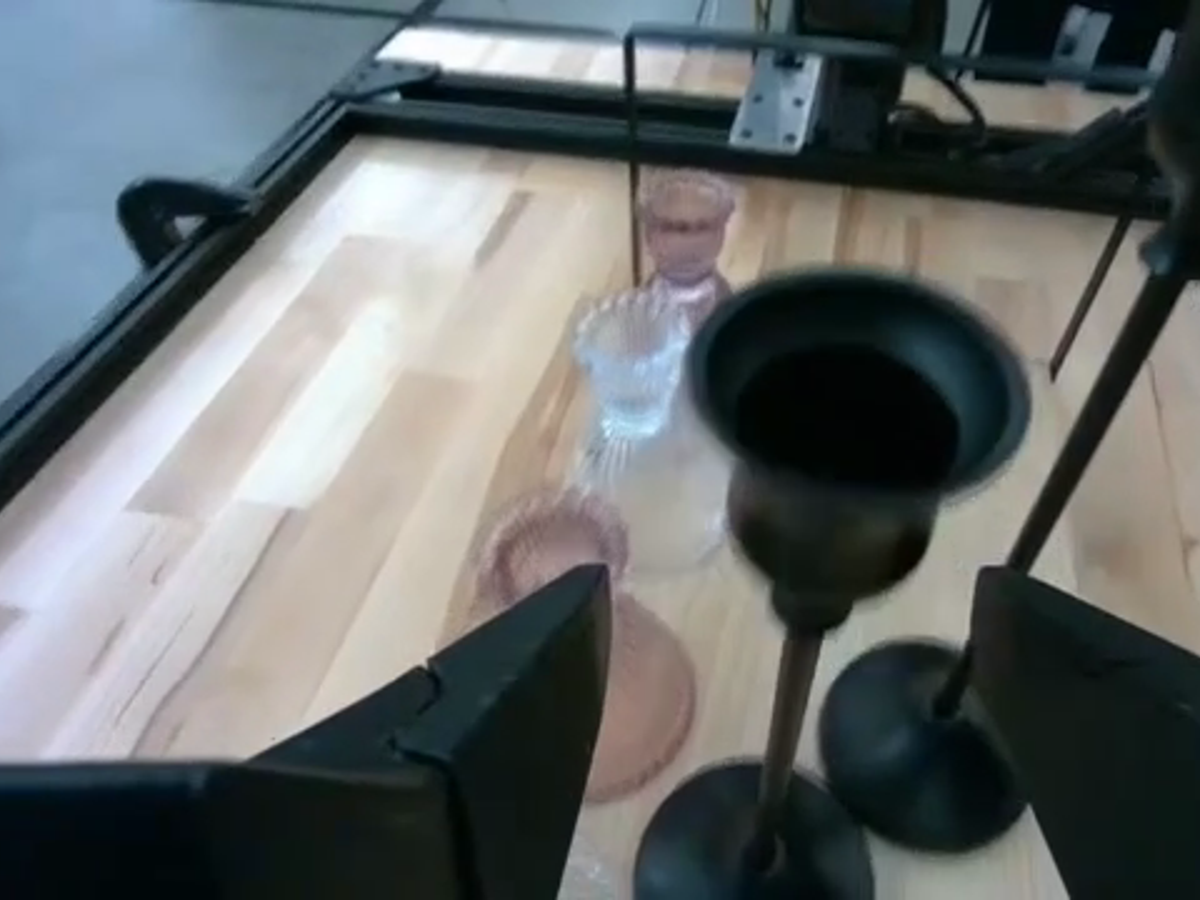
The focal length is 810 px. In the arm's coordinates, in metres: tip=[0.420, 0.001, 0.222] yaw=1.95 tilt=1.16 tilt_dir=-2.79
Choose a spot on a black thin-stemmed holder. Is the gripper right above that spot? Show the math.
Black thin-stemmed holder: pixel (861, 398)
Where the gripper would land: (797, 597)
Offset right in the image ≈ 0.004 m
Offset up in the image ≈ 0.005 m
Image right, in the arm's axes = (cos(yaw), sin(yaw)) = (cos(1.95), sin(1.95)) = (-0.370, 0.929)
Image up, in the arm's axes = (-sin(yaw), cos(yaw)) = (-0.929, -0.370)
Move = offset right * image right + offset up * image up = 0.004 * (-0.370, 0.929) + 0.005 * (-0.929, -0.370) = (-0.006, 0.002) m
Target = tip + move = (0.420, 0.001) + (-0.006, 0.002) = (0.414, 0.003) m
Length of the move = sqrt((-0.006)^2 + 0.002^2) = 0.006 m
Lined up (within 0.02 m)? 0.006 < 0.02, so yes
